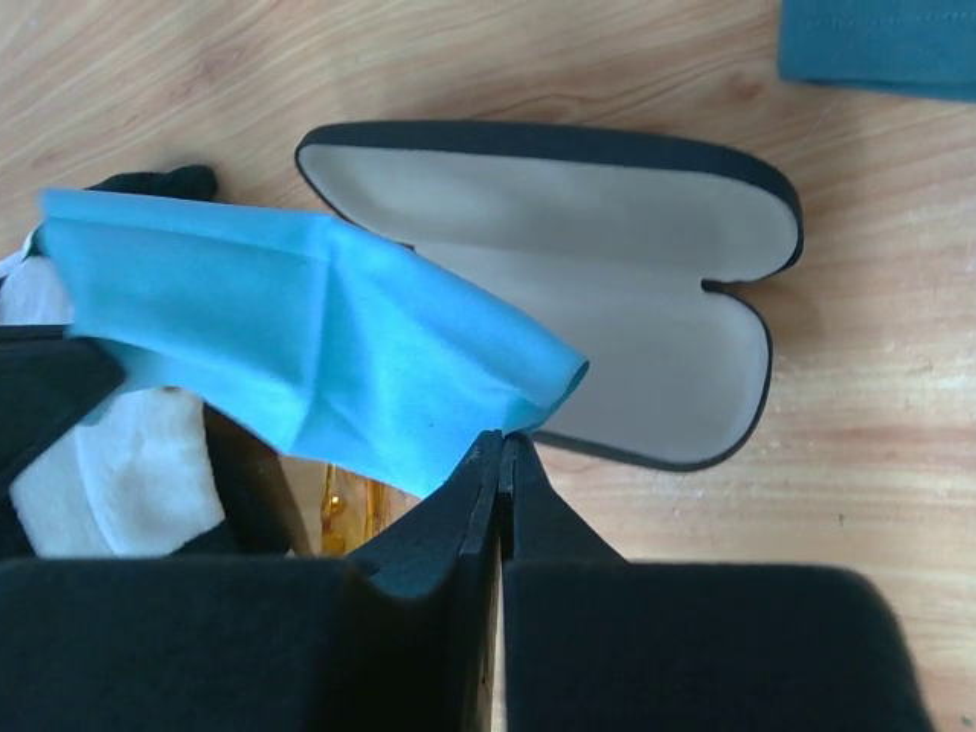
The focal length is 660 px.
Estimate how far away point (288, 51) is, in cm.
25.9
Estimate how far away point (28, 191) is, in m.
0.377
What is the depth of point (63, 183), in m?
0.359
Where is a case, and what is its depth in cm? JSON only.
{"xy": [593, 221], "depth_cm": 19.4}
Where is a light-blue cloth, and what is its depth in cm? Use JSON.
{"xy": [256, 305], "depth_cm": 15.3}
